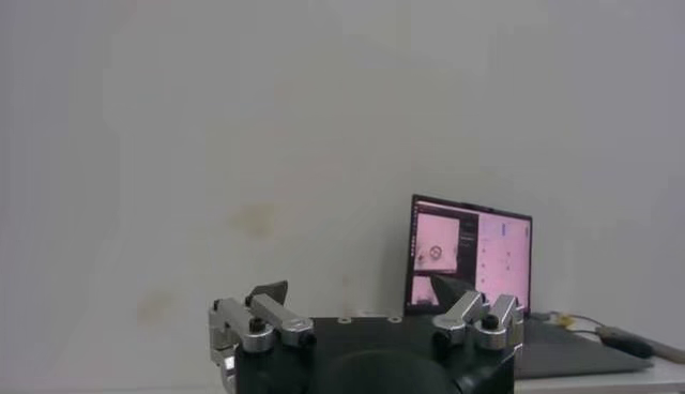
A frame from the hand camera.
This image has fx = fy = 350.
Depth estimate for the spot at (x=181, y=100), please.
64 cm
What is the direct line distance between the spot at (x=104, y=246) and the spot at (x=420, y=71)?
74 cm
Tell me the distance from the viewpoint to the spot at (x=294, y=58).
71 cm
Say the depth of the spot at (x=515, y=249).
84 cm
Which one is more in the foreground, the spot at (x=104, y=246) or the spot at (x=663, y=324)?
the spot at (x=104, y=246)
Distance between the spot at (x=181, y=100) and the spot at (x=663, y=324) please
155 cm
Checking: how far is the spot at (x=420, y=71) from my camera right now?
82 cm
